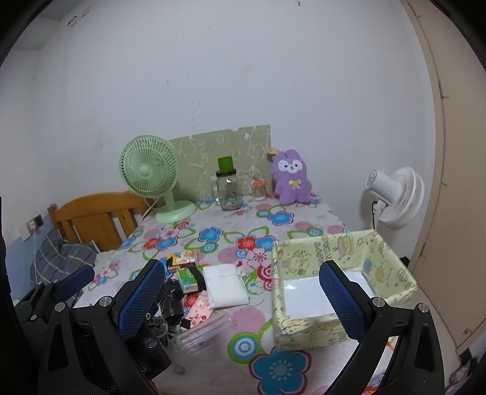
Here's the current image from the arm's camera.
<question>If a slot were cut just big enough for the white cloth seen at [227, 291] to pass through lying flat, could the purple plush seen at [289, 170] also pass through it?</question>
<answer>no</answer>
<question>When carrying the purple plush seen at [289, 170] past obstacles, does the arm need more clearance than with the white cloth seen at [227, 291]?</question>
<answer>yes</answer>
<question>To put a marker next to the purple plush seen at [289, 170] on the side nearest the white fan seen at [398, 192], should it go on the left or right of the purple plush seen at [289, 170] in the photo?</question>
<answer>right</answer>
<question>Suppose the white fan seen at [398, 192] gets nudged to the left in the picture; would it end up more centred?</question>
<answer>yes</answer>
